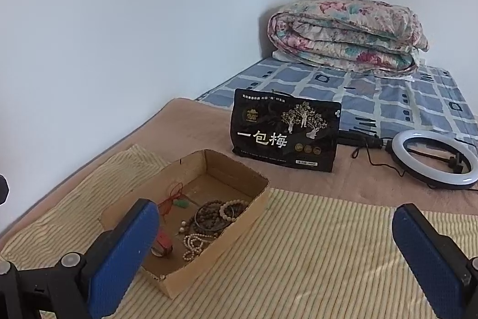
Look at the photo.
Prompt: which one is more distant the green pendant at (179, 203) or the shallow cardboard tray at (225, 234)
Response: The green pendant is more distant.

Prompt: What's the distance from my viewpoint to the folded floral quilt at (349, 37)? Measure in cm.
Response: It's about 121 centimeters away.

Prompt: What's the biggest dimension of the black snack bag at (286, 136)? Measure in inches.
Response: Roughly 9 inches at its longest.

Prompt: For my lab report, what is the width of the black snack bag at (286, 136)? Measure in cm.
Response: I'd estimate 15 centimeters.

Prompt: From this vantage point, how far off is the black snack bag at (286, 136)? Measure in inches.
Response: 24 inches.

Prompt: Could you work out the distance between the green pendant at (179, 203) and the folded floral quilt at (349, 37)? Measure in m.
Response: Roughly 1.04 meters.

